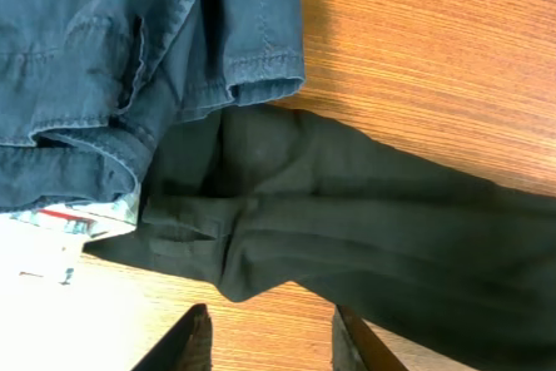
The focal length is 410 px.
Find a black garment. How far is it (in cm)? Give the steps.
Pixel: (517, 278)
Endpoints: (380, 323), (428, 162)
Size in pixels = √((428 - 380)² + (323 - 162)²) = 168 px
Physical size ≈ 12.3 cm
Depth = focal length · physical size / size in pixels = 410 · 12.3 / 168 = 30.0 cm
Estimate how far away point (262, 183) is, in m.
0.259
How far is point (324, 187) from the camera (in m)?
0.275
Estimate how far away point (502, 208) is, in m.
0.297
